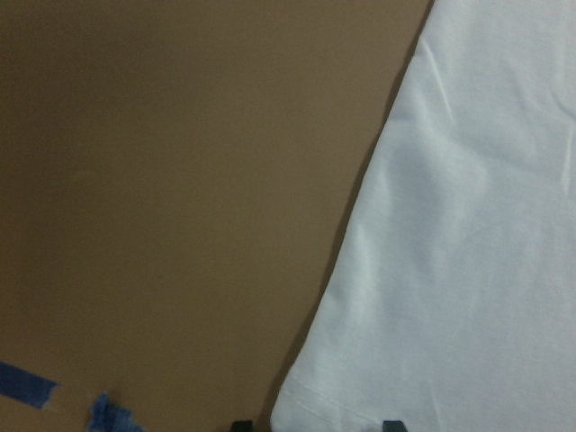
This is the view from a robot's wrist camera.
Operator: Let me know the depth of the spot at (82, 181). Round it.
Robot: Maybe 19 cm.
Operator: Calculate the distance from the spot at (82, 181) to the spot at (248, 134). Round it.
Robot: Somewhere around 8 cm.
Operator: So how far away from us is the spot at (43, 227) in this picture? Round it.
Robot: It's roughly 18 cm from the lens.
